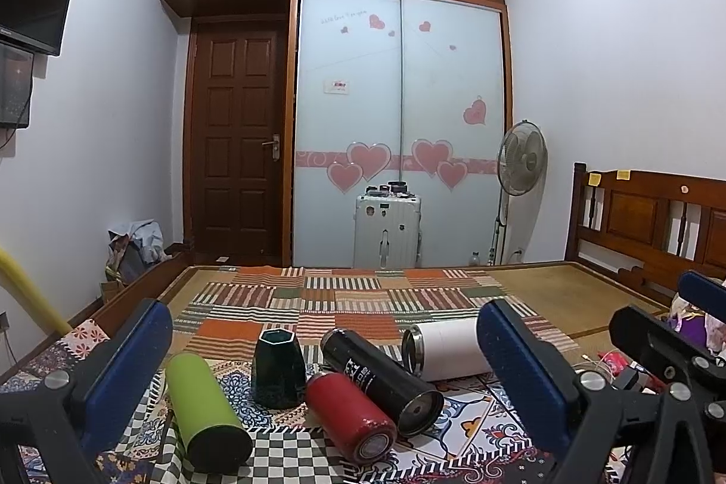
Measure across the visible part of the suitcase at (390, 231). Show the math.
True size ≈ 36.7 cm
Edges: (355, 230), (419, 232)
Apparent size = √((419 − 355)² + (232 − 230)²) = 64 px
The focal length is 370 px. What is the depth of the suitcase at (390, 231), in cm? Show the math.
Distance from the camera = focal length × true size ÷ apparent size = 370 × 36.7 ÷ 64 = 212.2 cm
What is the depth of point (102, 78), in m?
1.679
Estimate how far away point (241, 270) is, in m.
1.532
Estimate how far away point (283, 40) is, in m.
2.871
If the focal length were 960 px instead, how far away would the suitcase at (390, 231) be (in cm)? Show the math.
Distance from the camera = focal length × true size ÷ apparent size = 960 × 36.7 ÷ 64 = 550.5 cm
